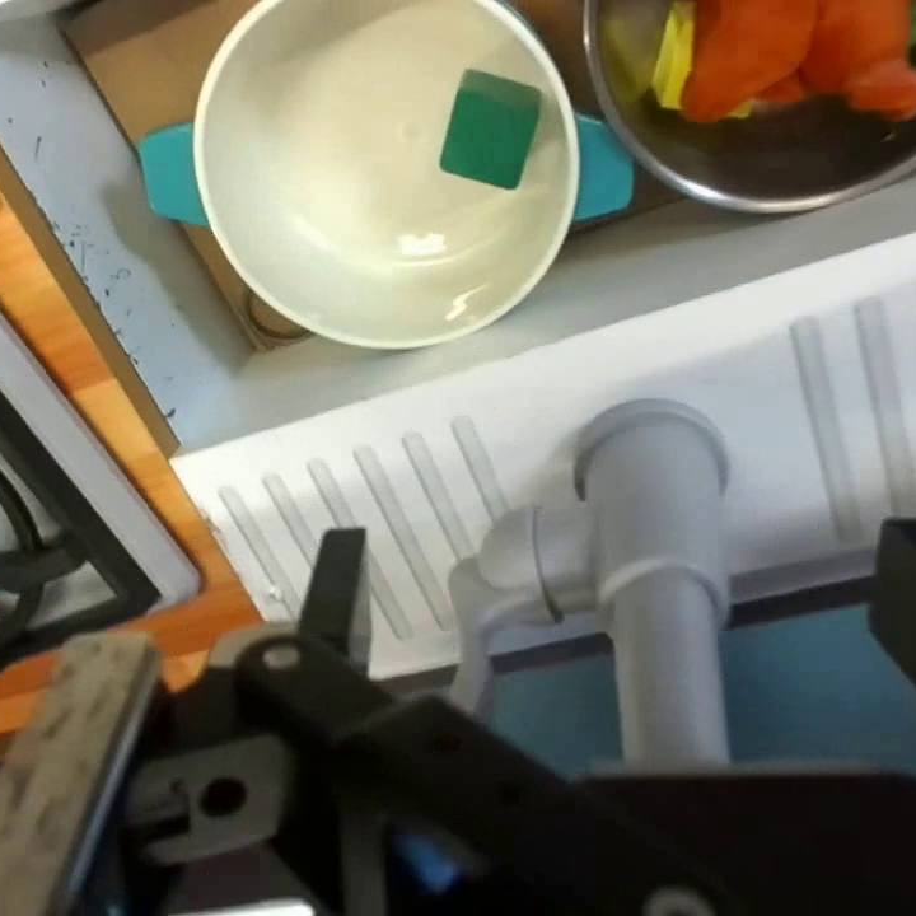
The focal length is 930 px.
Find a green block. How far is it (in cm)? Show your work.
Pixel: (499, 103)
Endpoints: (477, 179), (505, 79)
Apparent size = √((505 − 477)² + (179 − 79)²) = 104 px
Actual size ≈ 3.3 cm
Depth = focal length × actual size ÷ apparent size = 930 × 3.3 ÷ 104 = 29.5 cm
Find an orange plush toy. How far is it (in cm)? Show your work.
Pixel: (781, 48)
Endpoints: (693, 61), (907, 61)
Apparent size = 907 − 693 = 214 px
Actual size ≈ 6.1 cm
Depth = focal length × actual size ÷ apparent size = 930 × 6.1 ÷ 214 = 26.5 cm
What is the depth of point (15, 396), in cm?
30.6
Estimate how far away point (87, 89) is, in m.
0.34
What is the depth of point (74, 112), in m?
0.33
